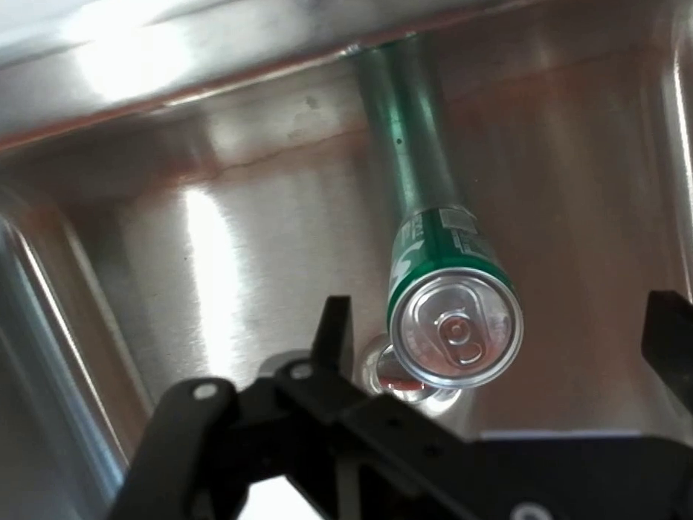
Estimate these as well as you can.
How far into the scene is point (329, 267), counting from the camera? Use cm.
31.3 centimeters
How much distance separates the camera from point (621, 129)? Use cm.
27.1 centimeters
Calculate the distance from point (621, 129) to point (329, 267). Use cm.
17.3 centimeters
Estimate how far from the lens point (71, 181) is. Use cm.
30.2 centimeters
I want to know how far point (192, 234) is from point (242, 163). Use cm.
5.0 centimeters
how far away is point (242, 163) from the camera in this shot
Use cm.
30.0 centimeters
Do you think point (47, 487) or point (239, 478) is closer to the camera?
point (239, 478)
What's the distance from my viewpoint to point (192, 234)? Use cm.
31.4 centimeters
